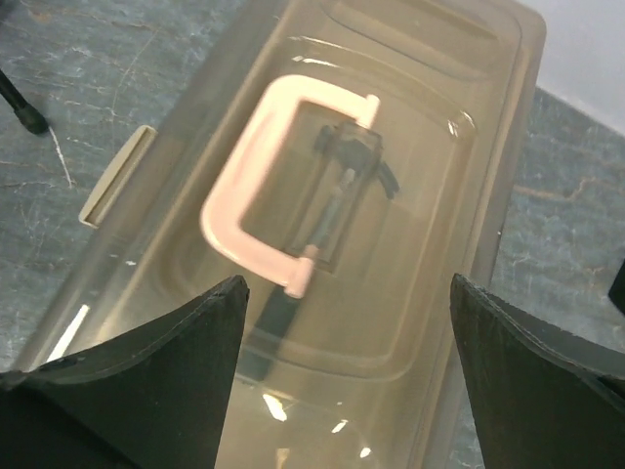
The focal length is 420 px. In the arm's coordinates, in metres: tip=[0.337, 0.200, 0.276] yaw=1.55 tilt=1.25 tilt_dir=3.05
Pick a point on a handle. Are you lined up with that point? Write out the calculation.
Handle: pixel (294, 90)
Where the gripper would land if it went straight down: (289, 353)
Offset right in the image ≈ -0.020 m
Offset up in the image ≈ 0.120 m
Image right, in the arm's axes = (cos(yaw), sin(yaw)) = (cos(1.55), sin(1.55)) = (0.021, 1.000)
Image up, in the arm's axes = (-sin(yaw), cos(yaw)) = (-1.000, 0.021)
Move = offset right × image right + offset up × image up = -0.020 × (0.021, 1.000) + 0.120 × (-1.000, 0.021) = (-0.120, -0.017) m
Target = tip + move = (0.337, 0.200) + (-0.120, -0.017) = (0.217, 0.183) m
Distance to move = √((-0.120)² + (-0.017)²) = 0.121 m
Lined up (within 0.02 m)? 0.121 ≥ 0.02, so no
